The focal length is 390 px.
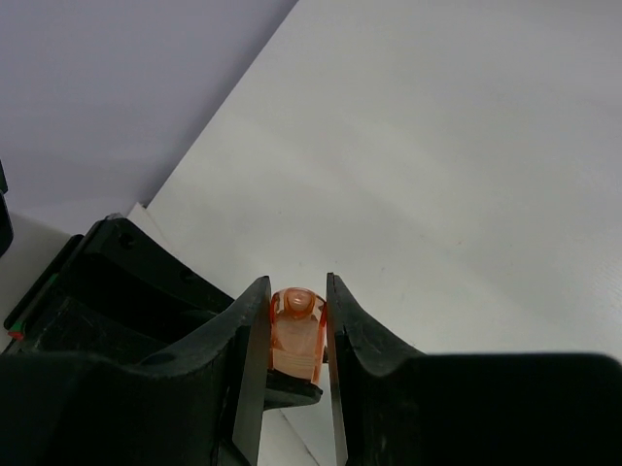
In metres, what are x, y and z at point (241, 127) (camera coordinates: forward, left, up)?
(0.599, 0.112, 0.169)

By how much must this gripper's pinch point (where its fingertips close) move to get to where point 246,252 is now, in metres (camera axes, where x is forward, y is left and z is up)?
(0.362, 0.083, -0.003)

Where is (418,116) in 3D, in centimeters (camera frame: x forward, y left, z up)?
(43.5, -12.0, 13.5)

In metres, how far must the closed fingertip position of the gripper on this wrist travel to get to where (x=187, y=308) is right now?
0.062

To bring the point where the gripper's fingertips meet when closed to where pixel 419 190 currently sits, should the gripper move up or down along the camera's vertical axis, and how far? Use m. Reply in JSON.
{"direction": "up", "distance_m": 0.067}

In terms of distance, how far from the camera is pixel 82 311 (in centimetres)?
14.7

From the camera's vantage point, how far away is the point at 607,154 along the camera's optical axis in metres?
0.324

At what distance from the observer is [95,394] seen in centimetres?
3.6

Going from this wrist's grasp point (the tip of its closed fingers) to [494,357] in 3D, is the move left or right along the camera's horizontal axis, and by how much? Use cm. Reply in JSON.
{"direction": "right", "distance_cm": 2.1}

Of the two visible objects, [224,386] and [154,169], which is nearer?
[224,386]

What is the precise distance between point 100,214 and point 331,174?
0.432 metres

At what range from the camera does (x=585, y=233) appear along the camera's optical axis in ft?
1.035

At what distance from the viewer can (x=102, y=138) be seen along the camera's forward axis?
0.591m

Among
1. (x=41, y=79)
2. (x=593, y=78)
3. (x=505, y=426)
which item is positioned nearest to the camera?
(x=505, y=426)

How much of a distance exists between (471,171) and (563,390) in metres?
0.386

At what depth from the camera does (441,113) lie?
16.58 inches

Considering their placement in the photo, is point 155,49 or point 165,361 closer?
point 165,361

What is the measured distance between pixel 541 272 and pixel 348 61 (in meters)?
0.363

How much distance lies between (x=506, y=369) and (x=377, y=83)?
0.497m

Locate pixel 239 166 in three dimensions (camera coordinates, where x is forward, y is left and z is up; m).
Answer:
(0.572, 0.109, 0.103)

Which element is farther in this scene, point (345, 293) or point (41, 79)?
point (41, 79)

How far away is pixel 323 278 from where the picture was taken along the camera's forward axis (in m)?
0.438

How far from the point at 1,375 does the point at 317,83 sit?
556mm

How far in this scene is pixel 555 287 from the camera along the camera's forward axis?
0.316 m

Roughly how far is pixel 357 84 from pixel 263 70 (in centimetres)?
19.1

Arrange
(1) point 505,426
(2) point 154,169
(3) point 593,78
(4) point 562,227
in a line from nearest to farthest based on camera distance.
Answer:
(1) point 505,426, (4) point 562,227, (3) point 593,78, (2) point 154,169

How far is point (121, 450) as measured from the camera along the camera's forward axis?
0.040 m
